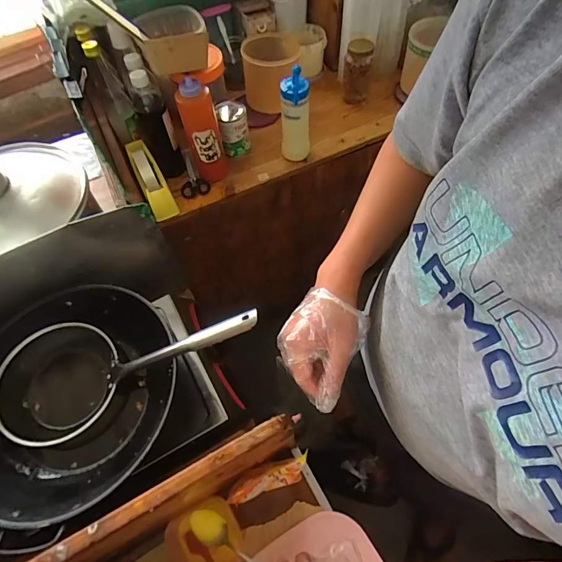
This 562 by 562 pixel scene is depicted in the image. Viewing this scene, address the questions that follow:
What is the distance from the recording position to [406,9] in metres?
0.982

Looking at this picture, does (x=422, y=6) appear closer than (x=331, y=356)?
No

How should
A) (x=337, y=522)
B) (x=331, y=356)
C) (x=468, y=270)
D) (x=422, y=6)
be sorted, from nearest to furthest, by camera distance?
(x=468, y=270), (x=331, y=356), (x=337, y=522), (x=422, y=6)

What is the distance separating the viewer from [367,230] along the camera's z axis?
1.458 feet

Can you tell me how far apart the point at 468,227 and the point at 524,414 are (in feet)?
0.431

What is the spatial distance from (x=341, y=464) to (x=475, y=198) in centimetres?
81.2

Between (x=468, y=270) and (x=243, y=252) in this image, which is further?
(x=243, y=252)

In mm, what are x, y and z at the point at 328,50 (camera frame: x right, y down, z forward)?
(129, -628, 1027)

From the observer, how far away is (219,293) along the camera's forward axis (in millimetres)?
1176

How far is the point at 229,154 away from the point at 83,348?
54.0cm

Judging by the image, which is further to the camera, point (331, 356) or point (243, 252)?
point (243, 252)

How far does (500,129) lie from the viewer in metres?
0.236

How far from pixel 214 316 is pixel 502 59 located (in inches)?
42.16

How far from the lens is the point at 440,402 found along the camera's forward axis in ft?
1.142

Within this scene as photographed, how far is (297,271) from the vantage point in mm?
1241

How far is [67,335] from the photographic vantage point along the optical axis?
0.642 m

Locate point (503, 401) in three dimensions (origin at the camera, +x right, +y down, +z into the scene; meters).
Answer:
(0.155, 0.084, 0.264)

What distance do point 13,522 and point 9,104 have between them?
7.896ft

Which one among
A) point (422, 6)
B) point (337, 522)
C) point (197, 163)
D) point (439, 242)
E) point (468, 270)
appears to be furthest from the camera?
point (422, 6)

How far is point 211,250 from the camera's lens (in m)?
1.020

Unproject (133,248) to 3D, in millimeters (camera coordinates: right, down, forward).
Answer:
(-272, -60, 696)

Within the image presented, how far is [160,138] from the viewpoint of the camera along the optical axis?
82.4cm

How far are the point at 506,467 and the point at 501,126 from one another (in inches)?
9.16
